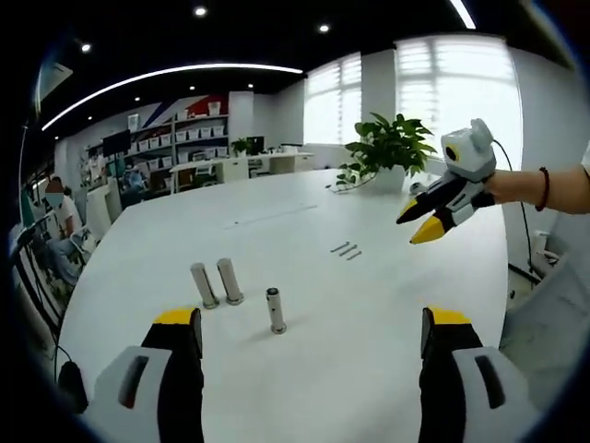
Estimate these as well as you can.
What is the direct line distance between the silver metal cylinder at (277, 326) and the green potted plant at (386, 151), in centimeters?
77.3
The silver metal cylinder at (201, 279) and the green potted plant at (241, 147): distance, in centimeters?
341.5
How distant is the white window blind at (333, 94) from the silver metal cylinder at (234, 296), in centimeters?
402.6
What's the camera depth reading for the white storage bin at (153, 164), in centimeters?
358.9
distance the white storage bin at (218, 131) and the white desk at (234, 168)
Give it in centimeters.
249.1
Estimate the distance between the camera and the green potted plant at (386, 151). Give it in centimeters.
73.6
